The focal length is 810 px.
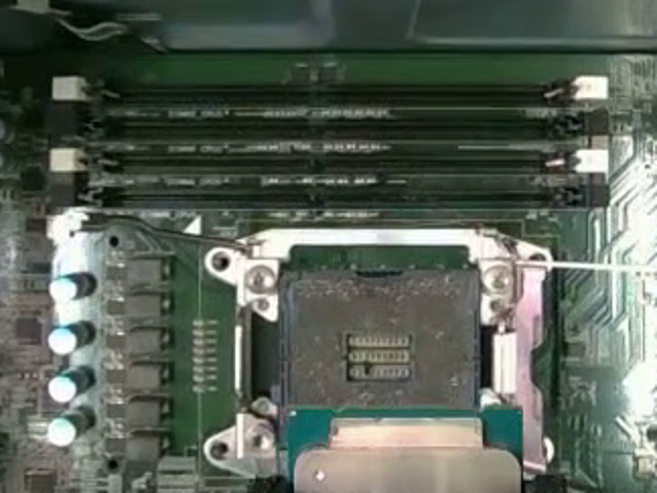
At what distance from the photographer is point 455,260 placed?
0.238m

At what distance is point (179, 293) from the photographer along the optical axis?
0.802 ft

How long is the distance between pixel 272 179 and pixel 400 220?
4.0 cm

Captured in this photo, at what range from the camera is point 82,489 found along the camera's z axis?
247 millimetres

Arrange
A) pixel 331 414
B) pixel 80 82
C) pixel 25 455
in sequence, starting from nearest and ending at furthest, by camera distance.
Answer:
pixel 331 414 < pixel 80 82 < pixel 25 455

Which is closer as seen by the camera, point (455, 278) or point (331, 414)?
point (331, 414)

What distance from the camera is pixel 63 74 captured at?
0.798 feet

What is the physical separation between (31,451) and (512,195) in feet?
0.534

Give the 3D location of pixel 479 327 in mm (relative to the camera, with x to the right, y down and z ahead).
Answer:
(45, 24, 238)

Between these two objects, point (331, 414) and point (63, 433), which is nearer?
point (331, 414)

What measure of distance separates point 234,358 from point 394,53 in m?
0.103

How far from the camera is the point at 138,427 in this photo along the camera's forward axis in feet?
0.801

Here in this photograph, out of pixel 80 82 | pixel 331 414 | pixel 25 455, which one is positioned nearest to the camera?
pixel 331 414

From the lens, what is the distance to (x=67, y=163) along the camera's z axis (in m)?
0.226

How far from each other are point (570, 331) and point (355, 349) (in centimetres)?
6.5

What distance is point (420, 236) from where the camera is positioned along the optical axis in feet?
0.784

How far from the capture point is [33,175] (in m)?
0.245

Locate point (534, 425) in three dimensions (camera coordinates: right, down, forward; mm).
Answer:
(59, 50, 229)

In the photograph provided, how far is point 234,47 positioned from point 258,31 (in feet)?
0.066

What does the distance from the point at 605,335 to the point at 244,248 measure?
11.1 cm

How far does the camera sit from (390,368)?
0.786 ft

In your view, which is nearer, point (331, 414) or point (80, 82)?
point (331, 414)

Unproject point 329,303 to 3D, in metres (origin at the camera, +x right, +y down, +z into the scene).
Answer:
(0.001, 0.017, 0.240)
